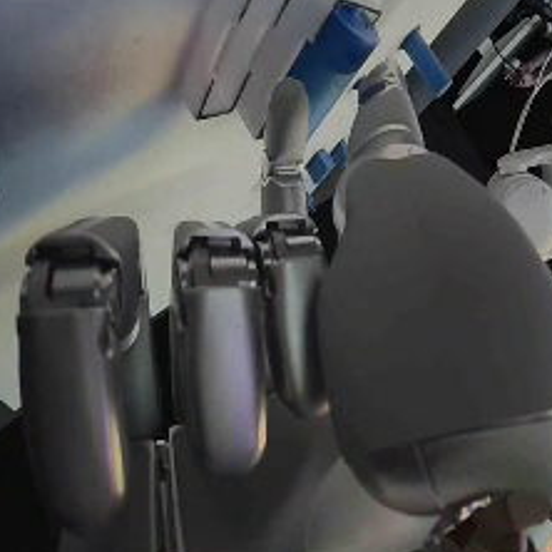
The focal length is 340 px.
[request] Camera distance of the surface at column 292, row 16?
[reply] 0.100 metres.
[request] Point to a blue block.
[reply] column 339, row 55
